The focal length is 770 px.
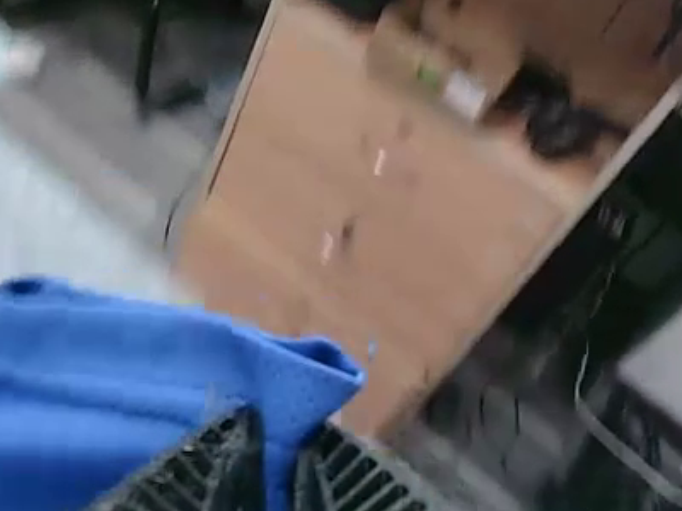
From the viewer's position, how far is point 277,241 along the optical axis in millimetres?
1124

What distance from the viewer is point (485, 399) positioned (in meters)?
1.40

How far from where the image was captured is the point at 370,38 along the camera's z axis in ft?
2.98

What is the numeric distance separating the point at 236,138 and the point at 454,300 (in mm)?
373

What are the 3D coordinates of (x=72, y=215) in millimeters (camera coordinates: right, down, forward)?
(-168, -25, 484)

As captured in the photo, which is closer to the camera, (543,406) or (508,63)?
(508,63)

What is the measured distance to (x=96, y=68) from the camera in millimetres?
1685

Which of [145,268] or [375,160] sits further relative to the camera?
[375,160]

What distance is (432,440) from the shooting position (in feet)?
4.28

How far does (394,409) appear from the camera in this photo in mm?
1171

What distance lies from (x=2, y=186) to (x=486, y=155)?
56.4 cm

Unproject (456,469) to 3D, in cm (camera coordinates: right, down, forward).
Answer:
(19.2, 35.6, 127.8)

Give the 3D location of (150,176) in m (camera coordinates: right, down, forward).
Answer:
(-0.370, -0.154, 1.510)

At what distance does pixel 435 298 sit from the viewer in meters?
1.02

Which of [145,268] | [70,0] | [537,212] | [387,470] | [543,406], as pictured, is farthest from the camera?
[70,0]

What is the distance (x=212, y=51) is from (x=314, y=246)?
0.92 metres

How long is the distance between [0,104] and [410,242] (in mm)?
958

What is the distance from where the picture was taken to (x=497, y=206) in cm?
91.9

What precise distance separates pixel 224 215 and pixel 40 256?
70.6 cm

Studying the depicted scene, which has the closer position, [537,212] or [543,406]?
[537,212]

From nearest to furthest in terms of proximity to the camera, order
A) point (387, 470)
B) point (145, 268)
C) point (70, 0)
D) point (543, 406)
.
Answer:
point (387, 470) < point (145, 268) < point (543, 406) < point (70, 0)

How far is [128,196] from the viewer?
57.26 inches

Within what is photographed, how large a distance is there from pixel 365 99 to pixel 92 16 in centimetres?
110.3
